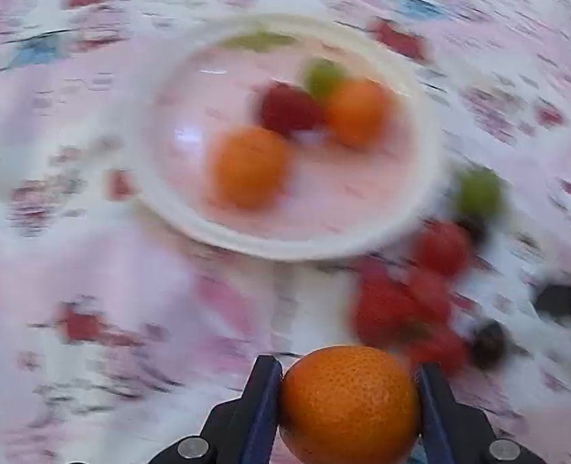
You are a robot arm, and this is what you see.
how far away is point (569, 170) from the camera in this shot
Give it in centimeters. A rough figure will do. That's 26 centimeters.
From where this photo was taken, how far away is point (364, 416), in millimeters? It's roughly 92 millimeters from the lens.
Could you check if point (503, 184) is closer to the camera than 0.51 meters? yes
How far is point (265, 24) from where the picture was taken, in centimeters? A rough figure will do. Roughly 28 centimeters.
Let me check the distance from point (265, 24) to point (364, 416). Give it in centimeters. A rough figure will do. The distance is about 28 centimeters.
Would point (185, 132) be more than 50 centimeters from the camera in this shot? no
